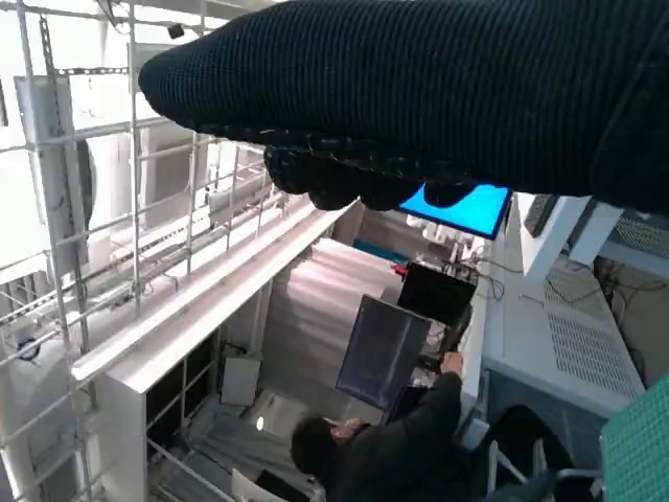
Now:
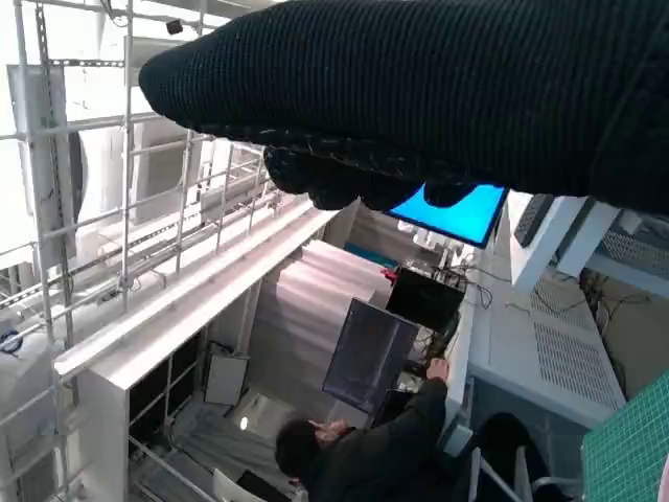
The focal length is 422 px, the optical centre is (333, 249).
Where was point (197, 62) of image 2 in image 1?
on the gripper
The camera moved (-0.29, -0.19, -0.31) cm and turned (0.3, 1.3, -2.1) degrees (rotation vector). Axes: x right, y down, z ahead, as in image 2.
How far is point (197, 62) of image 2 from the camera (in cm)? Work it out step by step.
Same point in image 1: it moves with the camera, so can't triangulate
Estimated depth ≈ 7.6 cm
